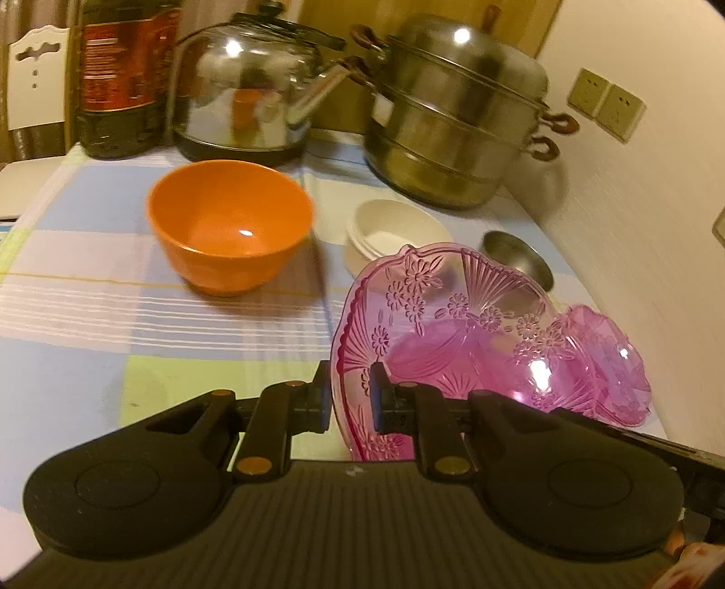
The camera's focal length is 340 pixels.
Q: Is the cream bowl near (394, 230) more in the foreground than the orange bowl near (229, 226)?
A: No.
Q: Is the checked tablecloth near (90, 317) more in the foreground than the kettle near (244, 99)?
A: Yes.
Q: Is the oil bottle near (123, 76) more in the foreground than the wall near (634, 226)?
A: Yes.
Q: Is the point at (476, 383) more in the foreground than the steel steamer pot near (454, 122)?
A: Yes.
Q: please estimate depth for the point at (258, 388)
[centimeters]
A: Somewhere near 24.7 cm.
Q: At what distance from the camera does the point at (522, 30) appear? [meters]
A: Roughly 0.496 m from the viewpoint.
